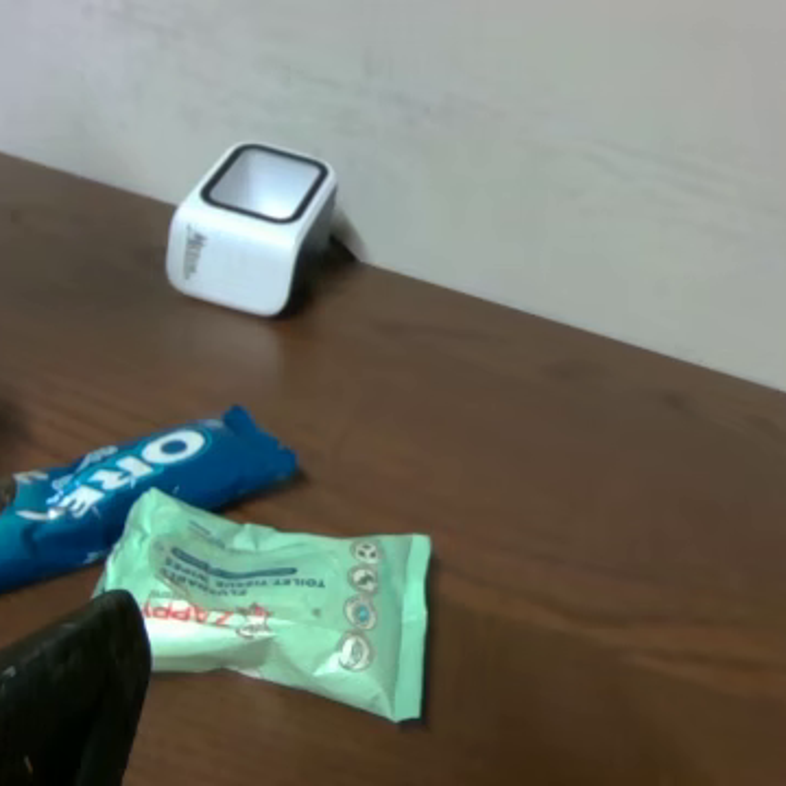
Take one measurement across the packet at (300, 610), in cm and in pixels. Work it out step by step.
True size ≈ 12.0 cm
Opposite edges: (103, 578), (424, 631)
Apparent size = sqrt((424 - 103)^2 + (631 - 578)^2) = 325 px
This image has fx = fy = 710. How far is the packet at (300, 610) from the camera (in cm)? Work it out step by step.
Depth = focal length * true size / apparent size = 710 * 12.0 / 325 = 26.2 cm
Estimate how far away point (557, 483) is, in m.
0.421
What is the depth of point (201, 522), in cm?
28.8
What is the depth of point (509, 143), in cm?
55.8
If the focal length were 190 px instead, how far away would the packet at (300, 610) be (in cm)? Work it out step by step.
Depth = focal length * true size / apparent size = 190 * 12.0 / 325 = 7.0 cm
